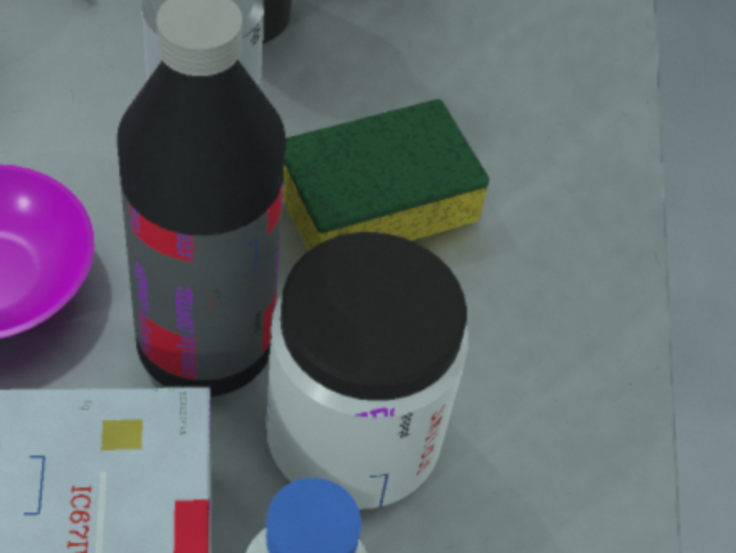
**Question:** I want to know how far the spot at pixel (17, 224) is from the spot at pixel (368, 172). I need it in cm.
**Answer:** around 17.6 cm

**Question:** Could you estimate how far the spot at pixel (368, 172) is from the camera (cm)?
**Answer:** around 64.1 cm

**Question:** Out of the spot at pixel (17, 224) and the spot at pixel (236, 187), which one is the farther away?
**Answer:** the spot at pixel (17, 224)

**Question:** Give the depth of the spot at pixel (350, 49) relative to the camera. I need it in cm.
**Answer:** around 73.8 cm

